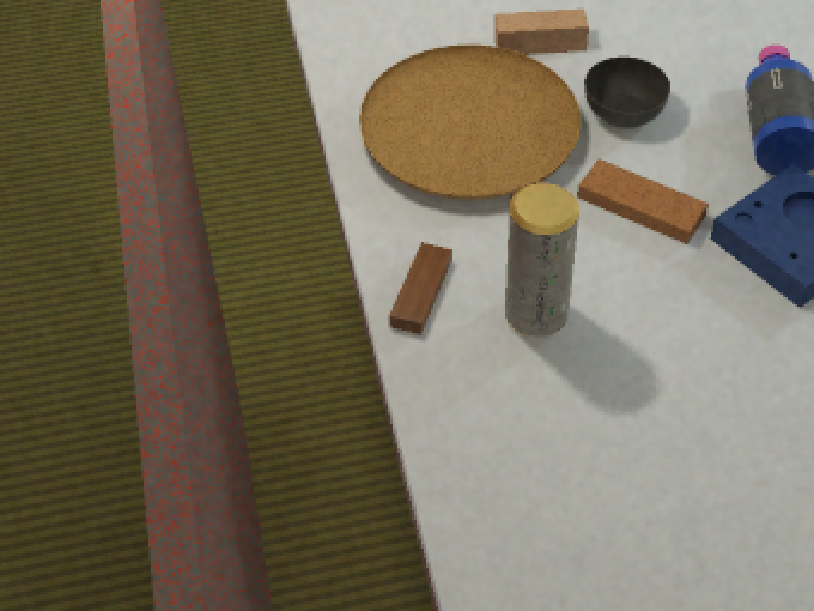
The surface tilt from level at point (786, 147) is 90°.
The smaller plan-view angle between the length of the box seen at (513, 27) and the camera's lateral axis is 4°.
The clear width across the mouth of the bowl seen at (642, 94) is 0.08 meters.
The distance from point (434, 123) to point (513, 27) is 0.14 meters.
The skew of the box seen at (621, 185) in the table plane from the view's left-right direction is 33°.
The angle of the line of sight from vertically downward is 39°.
